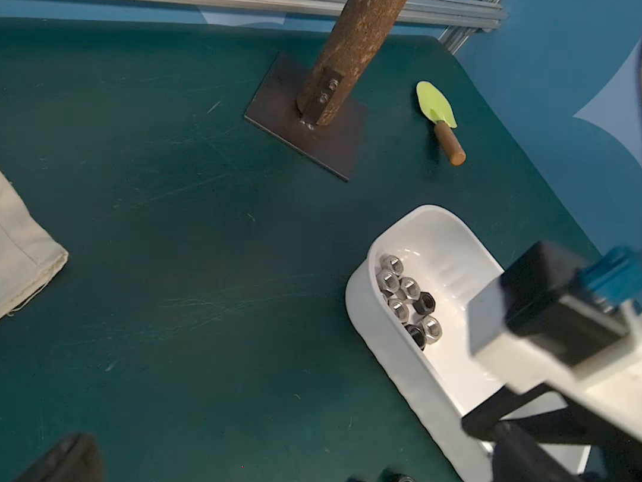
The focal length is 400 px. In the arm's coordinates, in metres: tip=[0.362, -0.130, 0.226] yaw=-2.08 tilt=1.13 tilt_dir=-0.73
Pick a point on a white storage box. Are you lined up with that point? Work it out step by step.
White storage box: pixel (426, 244)
Where the gripper would land, going straight down: (156, 477)
Offset right in the image ≈ 0.247 m
Offset up in the image ≈ 0.203 m
Image right, in the arm's axes = (cos(yaw), sin(yaw)) = (cos(-2.08), sin(-2.08)) = (-0.487, -0.873)
Image up, in the arm's axes = (-sin(yaw), cos(yaw)) = (0.873, -0.487)
Move = offset right × image right + offset up × image up = 0.247 × (-0.487, -0.873) + 0.203 × (0.873, -0.487) = (0.057, -0.314) m
Target = tip + move = (0.362, -0.130) + (0.057, -0.314) = (0.419, -0.444) m
Distance to move = √(0.057² + (-0.314)²) = 0.319 m
Lined up (within 0.02 m)? 0.319 ≥ 0.02, so no
